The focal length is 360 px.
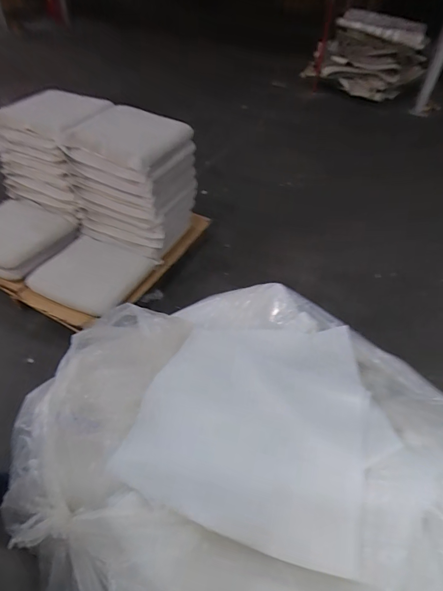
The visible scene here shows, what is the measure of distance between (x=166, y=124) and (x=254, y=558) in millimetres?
1699

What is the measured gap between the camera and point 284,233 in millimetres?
2097

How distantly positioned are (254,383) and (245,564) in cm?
44.5

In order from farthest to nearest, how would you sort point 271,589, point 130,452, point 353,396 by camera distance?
point 353,396 → point 130,452 → point 271,589

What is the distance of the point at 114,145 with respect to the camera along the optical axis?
150.5cm

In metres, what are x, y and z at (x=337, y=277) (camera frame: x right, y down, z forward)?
(0.685, -0.107, 2.120)

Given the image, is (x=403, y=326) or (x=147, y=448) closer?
(x=147, y=448)

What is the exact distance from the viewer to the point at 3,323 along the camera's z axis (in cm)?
158.1

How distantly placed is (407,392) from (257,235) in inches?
53.04

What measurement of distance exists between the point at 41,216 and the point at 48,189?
14.8cm

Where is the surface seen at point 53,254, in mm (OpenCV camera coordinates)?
(-887, -213, 1889)

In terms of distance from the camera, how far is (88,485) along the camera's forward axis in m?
0.793

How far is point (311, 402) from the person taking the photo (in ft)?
3.145

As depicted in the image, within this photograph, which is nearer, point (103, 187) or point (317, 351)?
point (317, 351)

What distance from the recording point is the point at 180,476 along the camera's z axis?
2.668 feet

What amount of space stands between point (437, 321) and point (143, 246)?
56.48 inches

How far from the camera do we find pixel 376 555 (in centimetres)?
63.9

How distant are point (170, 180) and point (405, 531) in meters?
1.479

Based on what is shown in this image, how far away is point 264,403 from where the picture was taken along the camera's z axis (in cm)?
97.6

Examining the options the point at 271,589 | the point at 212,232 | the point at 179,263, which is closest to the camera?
the point at 271,589

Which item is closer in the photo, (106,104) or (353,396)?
(353,396)

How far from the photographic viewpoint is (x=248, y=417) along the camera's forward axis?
93.6 cm

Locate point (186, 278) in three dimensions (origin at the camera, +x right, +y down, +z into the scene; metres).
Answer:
(-0.182, -0.087, 1.868)
